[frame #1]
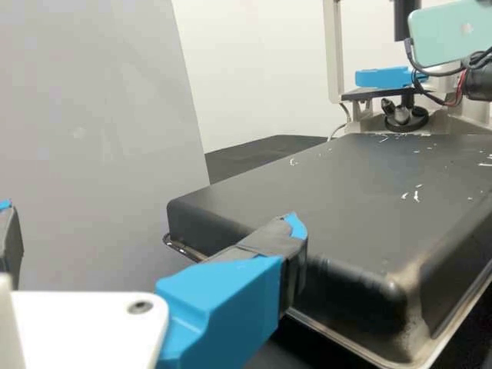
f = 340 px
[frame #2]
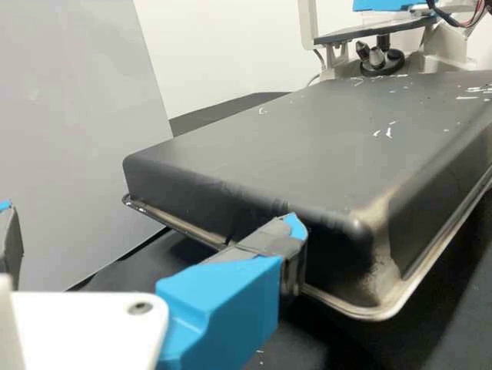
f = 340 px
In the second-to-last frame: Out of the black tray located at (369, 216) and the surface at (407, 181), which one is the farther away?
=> the surface at (407, 181)
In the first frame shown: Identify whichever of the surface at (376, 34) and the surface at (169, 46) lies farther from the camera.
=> the surface at (376, 34)
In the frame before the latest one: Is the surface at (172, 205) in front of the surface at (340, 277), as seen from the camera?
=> nope
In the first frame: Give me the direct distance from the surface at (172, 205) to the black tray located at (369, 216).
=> 20.1 centimeters
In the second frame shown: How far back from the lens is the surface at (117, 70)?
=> 36.4 centimeters
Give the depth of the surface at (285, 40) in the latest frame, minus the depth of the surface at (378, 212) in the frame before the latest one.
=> 92.4 centimeters
